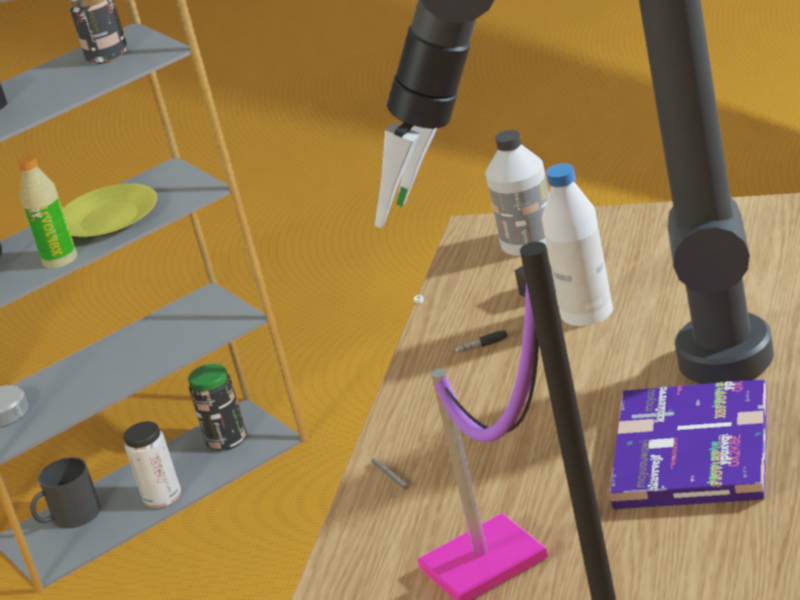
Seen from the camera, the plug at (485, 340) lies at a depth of 234 centimeters.
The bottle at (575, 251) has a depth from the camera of 229 centimeters.
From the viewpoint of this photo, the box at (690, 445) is 207 centimeters away.
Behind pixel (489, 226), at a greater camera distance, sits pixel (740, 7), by 245 centimeters.
